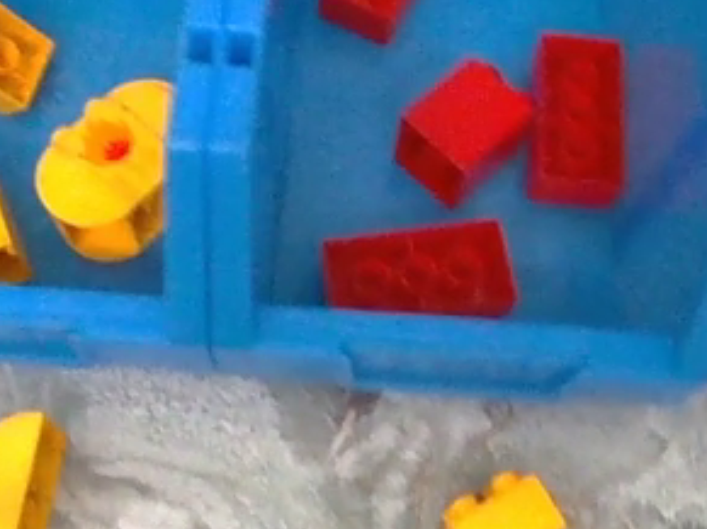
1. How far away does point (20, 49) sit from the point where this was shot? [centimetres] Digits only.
36.9
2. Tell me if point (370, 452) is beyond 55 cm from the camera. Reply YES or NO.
NO.
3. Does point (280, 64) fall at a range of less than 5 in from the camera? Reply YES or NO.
NO.
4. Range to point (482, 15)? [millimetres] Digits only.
397
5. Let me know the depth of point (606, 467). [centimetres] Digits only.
32.9
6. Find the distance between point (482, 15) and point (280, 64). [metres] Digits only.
0.121
